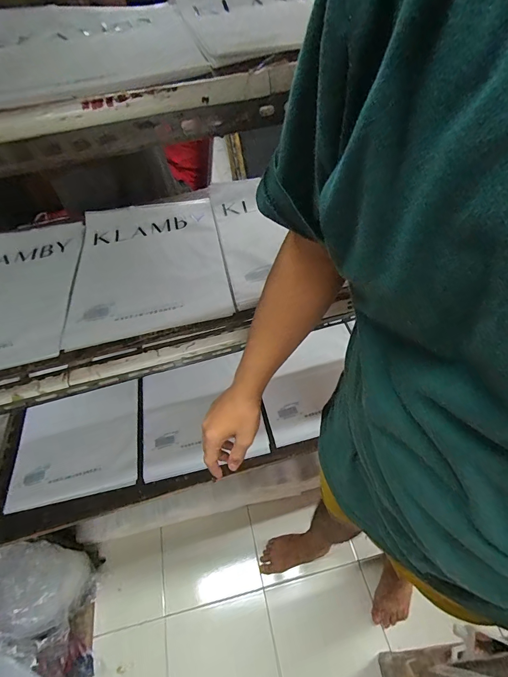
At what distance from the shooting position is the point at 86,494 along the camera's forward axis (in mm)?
769

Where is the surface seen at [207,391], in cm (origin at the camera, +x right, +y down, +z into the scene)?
(-12.3, 14.0, 91.3)

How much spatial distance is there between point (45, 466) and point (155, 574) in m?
0.50

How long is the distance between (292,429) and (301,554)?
459 mm

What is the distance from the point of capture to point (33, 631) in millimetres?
850

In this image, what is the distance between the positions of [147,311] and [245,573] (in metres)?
0.86

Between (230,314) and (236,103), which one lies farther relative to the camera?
(230,314)

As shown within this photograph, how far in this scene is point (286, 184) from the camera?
0.895ft

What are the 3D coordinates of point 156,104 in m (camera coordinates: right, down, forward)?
(-0.083, -0.200, 0.295)

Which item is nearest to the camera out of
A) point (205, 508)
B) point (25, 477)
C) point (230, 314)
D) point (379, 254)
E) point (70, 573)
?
point (379, 254)

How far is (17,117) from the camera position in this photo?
279 mm

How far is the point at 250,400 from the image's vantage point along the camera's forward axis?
1.446 ft

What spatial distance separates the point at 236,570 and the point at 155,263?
0.92m

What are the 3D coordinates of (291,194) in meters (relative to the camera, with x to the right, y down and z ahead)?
(0.030, -0.116, 0.278)

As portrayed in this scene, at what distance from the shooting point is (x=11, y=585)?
0.83m

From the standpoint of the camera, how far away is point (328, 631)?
3.030 ft

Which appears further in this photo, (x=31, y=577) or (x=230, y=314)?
(x=31, y=577)

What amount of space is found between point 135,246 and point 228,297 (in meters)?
0.28

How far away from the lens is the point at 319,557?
1.01 meters

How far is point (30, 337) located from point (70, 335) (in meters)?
0.07

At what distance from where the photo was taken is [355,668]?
86.8 centimetres

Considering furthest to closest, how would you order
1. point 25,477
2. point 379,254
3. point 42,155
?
point 25,477, point 42,155, point 379,254

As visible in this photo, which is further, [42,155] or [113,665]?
[113,665]
